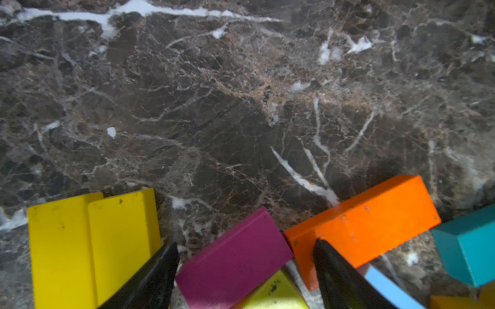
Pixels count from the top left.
How deep is the orange rectangular block at pixel (366,221) relative to the fingertips, in the gripper's pointing direction? Answer in centimetres.
0.9 centimeters
Would lining up on the orange rectangular block at pixel (366,221) mean heading right?
yes
how far should the hand go to the side and up or down to be in front of the short magenta wooden block at pixel (232,259)
Answer in centimetres.
left: 0.6 centimeters, then down: 0.6 centimeters
